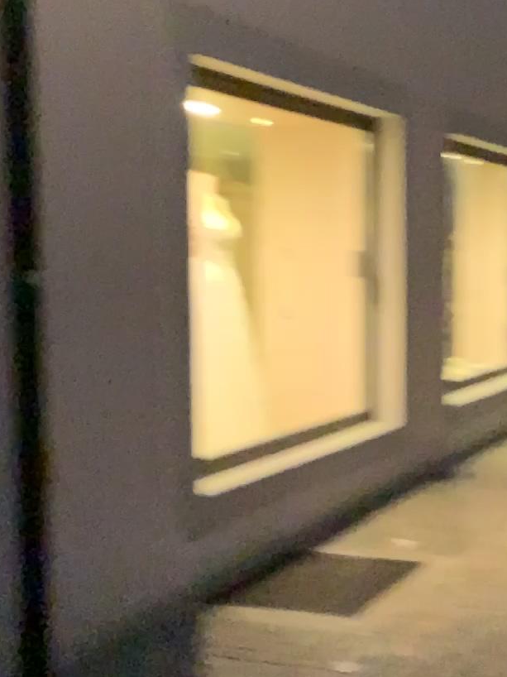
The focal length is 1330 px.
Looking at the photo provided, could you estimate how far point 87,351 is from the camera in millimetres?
4524

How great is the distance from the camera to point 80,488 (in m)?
4.48

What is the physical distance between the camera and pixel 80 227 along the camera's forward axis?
4.49 meters

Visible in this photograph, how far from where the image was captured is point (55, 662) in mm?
4286

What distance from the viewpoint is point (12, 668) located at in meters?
4.07

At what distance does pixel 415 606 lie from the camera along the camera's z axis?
16.0ft
